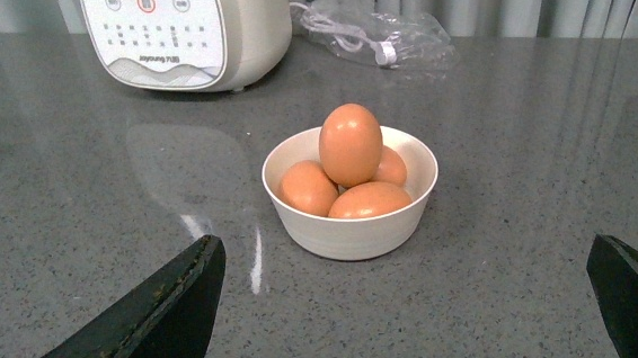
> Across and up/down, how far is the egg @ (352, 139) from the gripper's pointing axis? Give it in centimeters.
Left: 1.4 centimetres and down: 6.7 centimetres.
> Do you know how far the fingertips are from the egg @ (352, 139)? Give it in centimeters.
18.5 centimetres.
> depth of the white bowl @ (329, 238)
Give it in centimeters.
26.8 centimetres.
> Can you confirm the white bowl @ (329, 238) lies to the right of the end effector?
No.
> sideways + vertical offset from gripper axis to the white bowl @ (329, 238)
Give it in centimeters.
Left: 2.7 centimetres and down: 11.2 centimetres.
